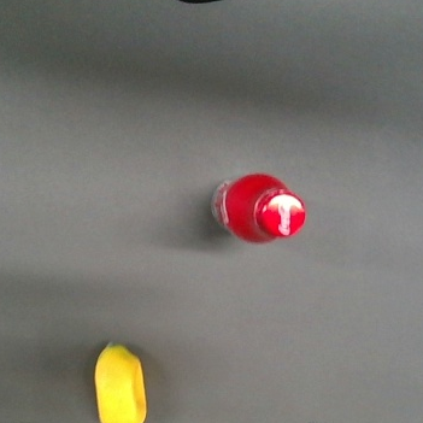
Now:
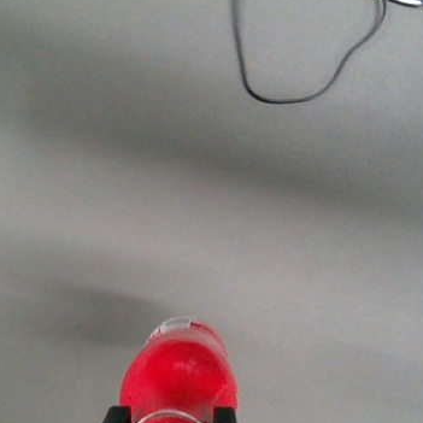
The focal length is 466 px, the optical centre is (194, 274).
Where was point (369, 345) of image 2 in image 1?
[325, 255]
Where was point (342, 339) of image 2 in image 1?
[298, 251]
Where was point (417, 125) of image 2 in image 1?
[349, 15]
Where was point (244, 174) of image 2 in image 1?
[173, 82]
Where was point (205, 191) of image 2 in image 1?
[134, 105]
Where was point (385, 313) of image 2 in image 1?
[338, 220]
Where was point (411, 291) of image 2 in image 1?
[362, 193]
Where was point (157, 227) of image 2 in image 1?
[86, 149]
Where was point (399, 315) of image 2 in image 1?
[353, 219]
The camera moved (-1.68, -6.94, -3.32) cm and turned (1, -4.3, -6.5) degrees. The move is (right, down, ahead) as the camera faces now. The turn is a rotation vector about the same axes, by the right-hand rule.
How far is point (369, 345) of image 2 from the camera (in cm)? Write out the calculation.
Same point in image 1: (325, 255)
Lens distortion: small
Corrected for the turn = (325, 255) rotated by (-1, 4.3, 6.5) degrees = (364, 280)
Shift in y = 280 - 345 = -65 px
Pixels from centre = 280 - 274 = 6 px
Depth = (focal length * move down - pixels from centre * move ahead) / shift = (466 * (-6.94) - 6 * (-3.32)) / (-65) = (-3234.04 - (-19.92)) / (-65) = -3214.12 / (-65) = 49.4 cm
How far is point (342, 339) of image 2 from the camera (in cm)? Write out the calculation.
Same point in image 1: (298, 251)
Lens distortion: small
Corrected for the turn = (298, 251) rotated by (-1, 4.3, 6.5) degrees = (337, 273)
Shift in y = 273 - 339 = -66 px
Pixels from centre = 273 - 274 = -1 px
Depth = (focal length * move down - pixels from centre * move ahead) / shift = (466 * (-6.94) - (-1) * (-3.32)) / (-66) = (-3234.04 - 3.32) / (-66) = -3237.36 / (-66) = 49.1 cm
